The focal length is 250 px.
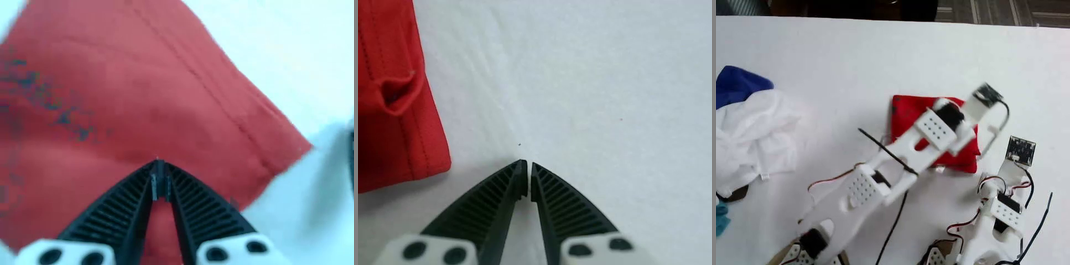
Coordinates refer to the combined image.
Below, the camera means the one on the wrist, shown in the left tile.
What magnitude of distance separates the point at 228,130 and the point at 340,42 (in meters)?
0.092

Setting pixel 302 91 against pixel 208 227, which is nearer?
pixel 208 227

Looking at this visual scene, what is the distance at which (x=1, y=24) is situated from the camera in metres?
0.156

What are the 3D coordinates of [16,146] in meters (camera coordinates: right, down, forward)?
(-0.099, 0.009, 0.155)

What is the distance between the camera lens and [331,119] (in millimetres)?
169

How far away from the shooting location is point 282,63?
0.163m

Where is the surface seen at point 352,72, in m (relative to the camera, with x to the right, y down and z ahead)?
(0.115, -0.040, 0.164)

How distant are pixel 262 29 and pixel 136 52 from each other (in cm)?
8.1

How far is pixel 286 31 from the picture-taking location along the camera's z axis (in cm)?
16.0

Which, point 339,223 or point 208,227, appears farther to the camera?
point 339,223

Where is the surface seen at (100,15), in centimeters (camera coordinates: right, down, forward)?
(-4.7, -7.3, 15.5)

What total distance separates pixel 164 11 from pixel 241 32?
0.165 feet

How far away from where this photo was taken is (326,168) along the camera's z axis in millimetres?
175

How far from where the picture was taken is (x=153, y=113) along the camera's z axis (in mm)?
153

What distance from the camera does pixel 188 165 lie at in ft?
0.517

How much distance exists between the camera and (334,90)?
0.166 metres

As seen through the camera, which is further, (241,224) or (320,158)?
(320,158)

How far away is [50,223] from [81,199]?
0.030m

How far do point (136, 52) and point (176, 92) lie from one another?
37 mm

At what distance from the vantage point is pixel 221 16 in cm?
15.7

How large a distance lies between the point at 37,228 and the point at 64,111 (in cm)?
8.1
